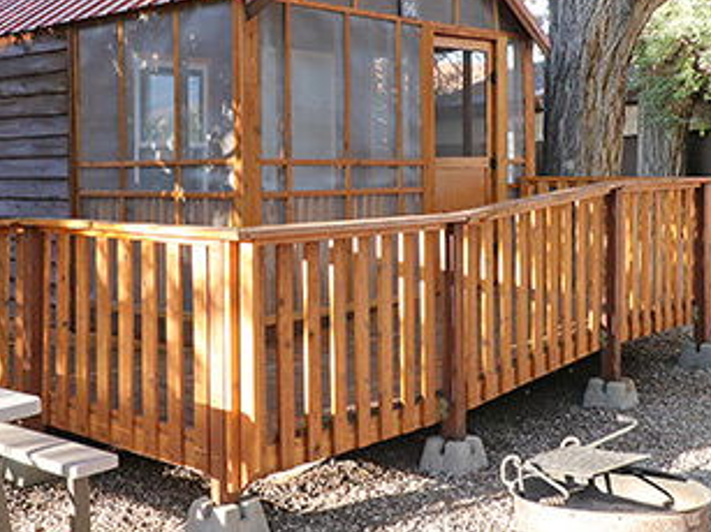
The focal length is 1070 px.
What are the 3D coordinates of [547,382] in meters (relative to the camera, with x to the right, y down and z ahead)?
(1.20, 0.73, 7.11)

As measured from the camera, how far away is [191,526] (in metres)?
4.09

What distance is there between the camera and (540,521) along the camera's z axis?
4180 millimetres

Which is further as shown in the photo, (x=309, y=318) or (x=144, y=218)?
(x=144, y=218)

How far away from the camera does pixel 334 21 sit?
792cm

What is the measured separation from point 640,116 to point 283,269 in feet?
48.9

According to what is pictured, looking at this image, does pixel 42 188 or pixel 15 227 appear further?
pixel 42 188

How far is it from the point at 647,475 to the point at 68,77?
5.61 meters

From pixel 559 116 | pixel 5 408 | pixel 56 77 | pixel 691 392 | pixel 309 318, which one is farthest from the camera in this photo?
pixel 559 116

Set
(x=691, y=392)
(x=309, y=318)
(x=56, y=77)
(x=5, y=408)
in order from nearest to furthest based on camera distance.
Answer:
(x=5, y=408) → (x=309, y=318) → (x=691, y=392) → (x=56, y=77)

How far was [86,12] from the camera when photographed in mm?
7925

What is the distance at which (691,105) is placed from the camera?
1724cm

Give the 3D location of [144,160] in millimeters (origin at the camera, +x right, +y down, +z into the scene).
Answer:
(-1609, -800, 7925)

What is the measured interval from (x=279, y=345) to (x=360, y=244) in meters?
0.63

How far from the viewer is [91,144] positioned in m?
8.23

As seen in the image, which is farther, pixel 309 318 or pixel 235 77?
pixel 235 77

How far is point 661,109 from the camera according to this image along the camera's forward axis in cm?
1724

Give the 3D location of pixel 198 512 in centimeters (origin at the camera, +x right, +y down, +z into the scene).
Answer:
(-61, 93, 407)

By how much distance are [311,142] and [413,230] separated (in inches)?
132

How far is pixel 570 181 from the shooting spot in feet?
29.7

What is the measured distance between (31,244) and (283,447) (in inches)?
64.4

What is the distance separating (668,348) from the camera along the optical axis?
833cm

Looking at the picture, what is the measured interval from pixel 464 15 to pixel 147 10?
114 inches
